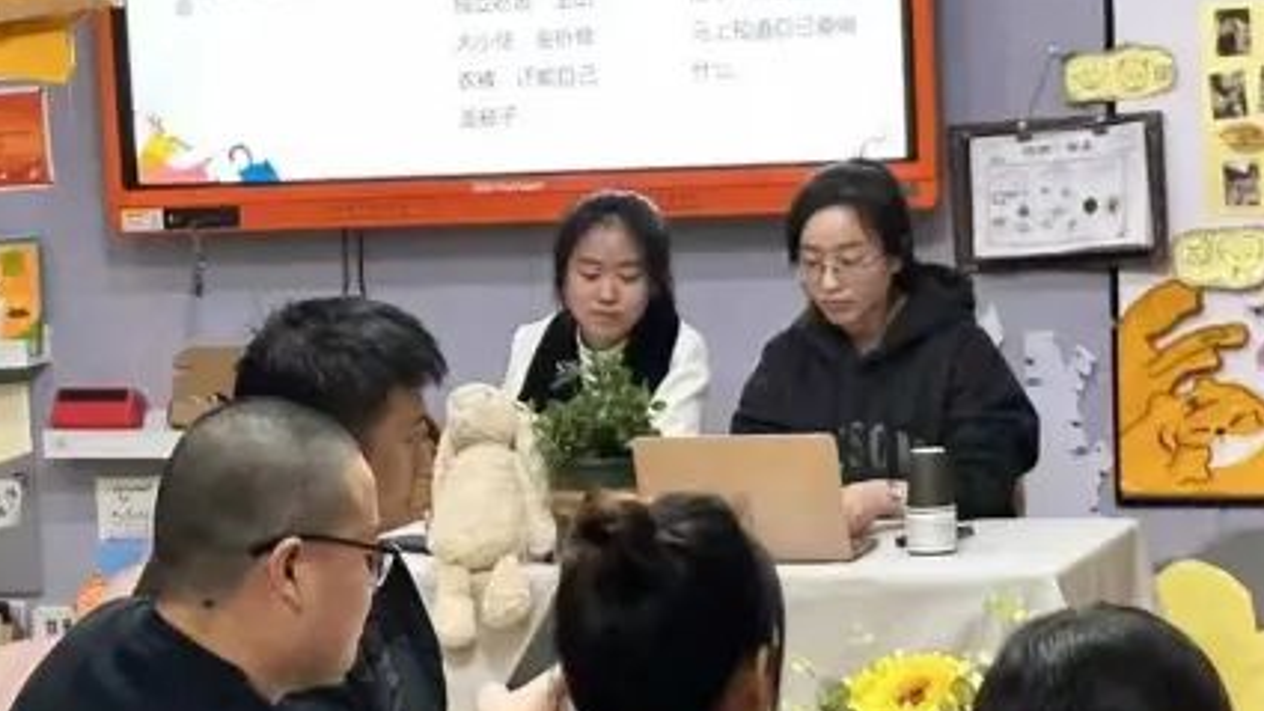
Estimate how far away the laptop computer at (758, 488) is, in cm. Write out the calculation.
Edges: (639, 493), (848, 493)
True size ~ 33.0 cm
Size in the image = 848 - 639 = 209 px
Focal length ~ 3450 px
Depth = focal length * true size / size in the image = 3450 * 33.0 / 209 = 544.7 cm
